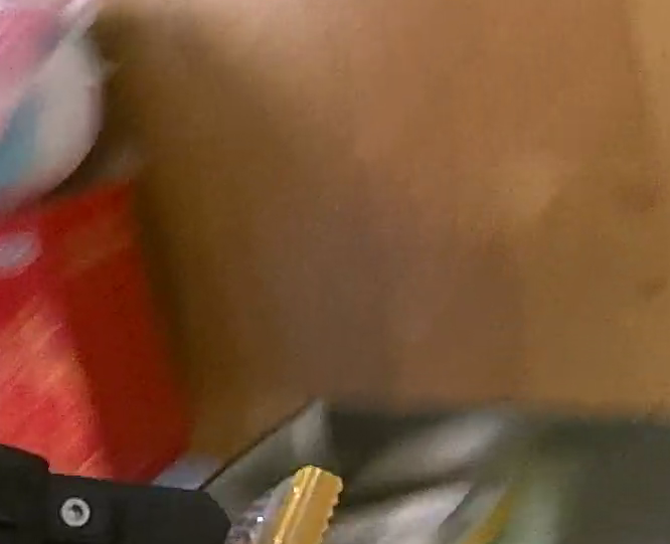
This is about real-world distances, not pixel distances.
how far away is the spot at x=474, y=1 from the spot at x=37, y=31
Use a full sentence. -> Measured in 3D, the distance from the spot at x=37, y=31 to the spot at x=474, y=1 is 24.7 cm.
Report the point-to-point distance between the spot at x=82, y=80 and the spot at x=43, y=40. Use a full sentence. -> distance from the spot at x=82, y=80 to the spot at x=43, y=40 is roughly 3.7 cm
Distance, the spot at x=78, y=204 to the spot at x=310, y=293? Use a full sentence. -> A string stretched from the spot at x=78, y=204 to the spot at x=310, y=293 would measure 15.3 cm.
How far away from the viewer does the spot at x=37, y=31 sit? Use a full sentence. -> In this image, the depth of the spot at x=37, y=31 is roughly 40.8 cm.
Tell me the distance from the viewpoint to the spot at x=310, y=293. Use a full sentence. -> Relative to the camera, the spot at x=310, y=293 sits at a depth of 47.1 cm.
Which one is more distant from the lens: the spot at x=474, y=1 or the spot at x=82, y=80? Use a full sentence. -> Between the spot at x=474, y=1 and the spot at x=82, y=80, the one lying at greater depth is the spot at x=82, y=80.
What is the distance between the camera and the spot at x=78, y=204? Use a full sentence. -> In camera coordinates, the spot at x=78, y=204 has a depth of 43.4 cm.
which of the spot at x=43, y=40 and the spot at x=303, y=292 does the camera see from farther away
Use a full sentence. -> Of the spot at x=43, y=40 and the spot at x=303, y=292, the more distant from the viewpoint is the spot at x=303, y=292.
